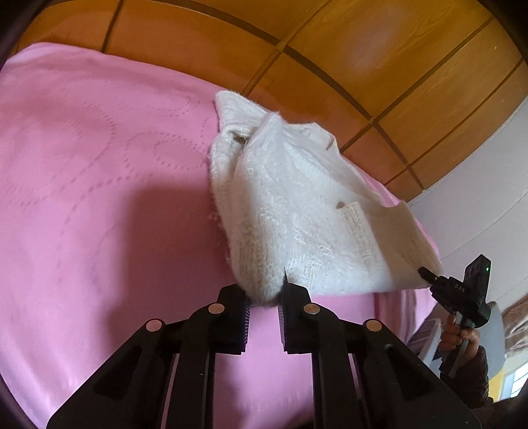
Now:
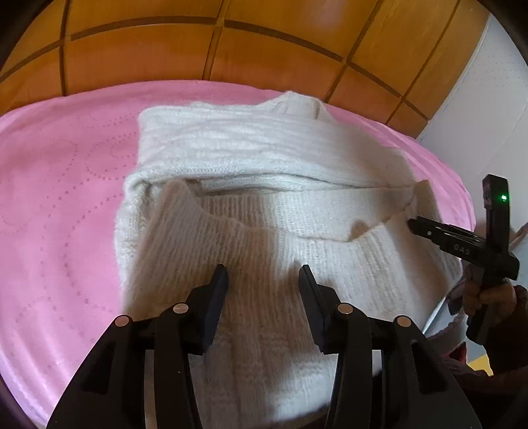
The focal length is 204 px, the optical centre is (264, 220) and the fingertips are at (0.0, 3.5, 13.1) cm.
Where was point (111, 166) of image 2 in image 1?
[152, 170]
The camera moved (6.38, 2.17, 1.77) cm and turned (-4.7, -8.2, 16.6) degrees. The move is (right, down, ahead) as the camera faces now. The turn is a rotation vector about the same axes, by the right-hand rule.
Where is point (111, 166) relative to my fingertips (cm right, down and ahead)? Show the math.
In image 1: (152, 170)
Lens distortion: too large to triangulate
Estimated depth ≈ 15.4 cm
Right of the camera ≈ -15.2 cm
Down from the camera ≈ -5.3 cm
From the fingertips = (right, down, depth) - fingertips = (-15.2, -5.3, 15.4) - (0.0, 3.5, 13.1) = (-15.2, -8.8, 2.3) cm
Is that point where the fingertips would close? no
